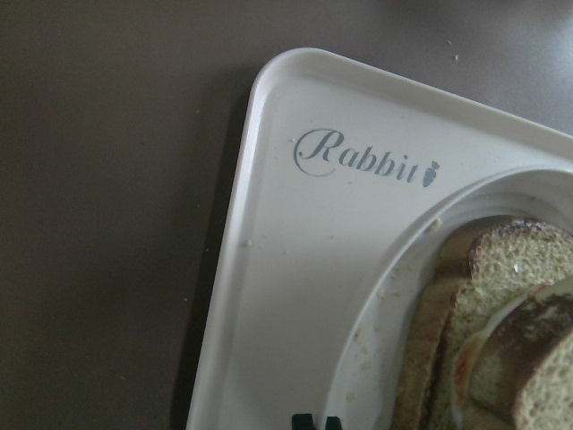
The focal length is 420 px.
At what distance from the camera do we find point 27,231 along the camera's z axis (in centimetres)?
17.7

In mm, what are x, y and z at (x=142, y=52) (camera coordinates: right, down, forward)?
(-69, -79, 200)

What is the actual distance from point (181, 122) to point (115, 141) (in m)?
0.032

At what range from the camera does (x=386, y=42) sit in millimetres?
243

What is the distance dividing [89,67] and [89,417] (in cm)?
15.5

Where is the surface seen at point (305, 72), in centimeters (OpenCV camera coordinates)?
(1.0, -7.8, 22.2)

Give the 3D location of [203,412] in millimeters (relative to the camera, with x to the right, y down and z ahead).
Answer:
(-37, 87, 186)

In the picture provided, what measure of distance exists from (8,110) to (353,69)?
167 millimetres

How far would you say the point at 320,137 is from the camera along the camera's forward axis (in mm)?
222

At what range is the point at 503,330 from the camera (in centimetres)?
14.3

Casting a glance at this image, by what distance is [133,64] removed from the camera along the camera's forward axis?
19.8 centimetres

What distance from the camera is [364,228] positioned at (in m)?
0.223

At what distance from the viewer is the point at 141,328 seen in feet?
0.611

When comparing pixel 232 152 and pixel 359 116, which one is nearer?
pixel 232 152

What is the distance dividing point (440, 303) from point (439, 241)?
0.089ft

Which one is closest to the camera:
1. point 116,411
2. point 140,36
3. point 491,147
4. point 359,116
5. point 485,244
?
point 485,244

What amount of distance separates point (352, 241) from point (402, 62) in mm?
112

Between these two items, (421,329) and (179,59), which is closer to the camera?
(421,329)

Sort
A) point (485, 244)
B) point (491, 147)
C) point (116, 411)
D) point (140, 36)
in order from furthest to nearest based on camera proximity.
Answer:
1. point (491, 147)
2. point (140, 36)
3. point (116, 411)
4. point (485, 244)

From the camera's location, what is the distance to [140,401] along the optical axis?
7.19 inches

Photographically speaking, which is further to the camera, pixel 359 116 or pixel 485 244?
pixel 359 116

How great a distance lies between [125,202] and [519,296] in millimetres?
168

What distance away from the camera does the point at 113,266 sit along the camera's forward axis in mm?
186
